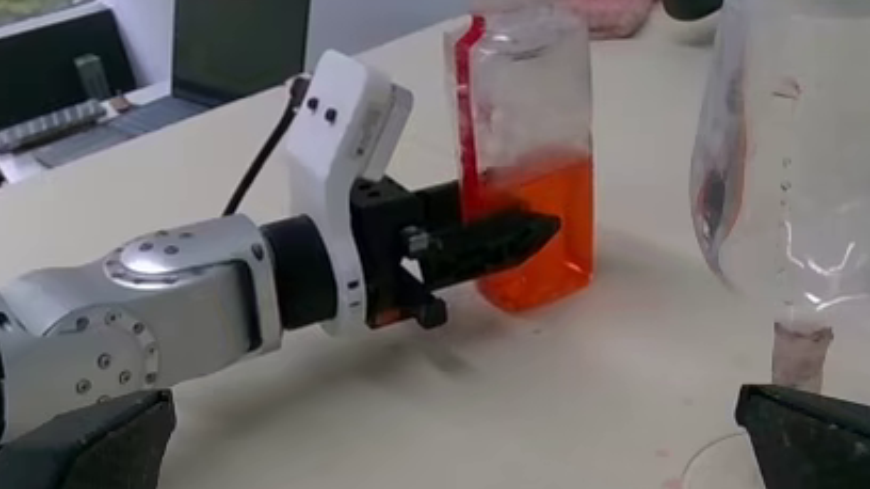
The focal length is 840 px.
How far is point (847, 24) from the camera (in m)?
0.191
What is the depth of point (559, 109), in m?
0.362
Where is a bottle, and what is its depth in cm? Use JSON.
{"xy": [519, 69], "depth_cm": 34.7}
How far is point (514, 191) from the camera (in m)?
0.376
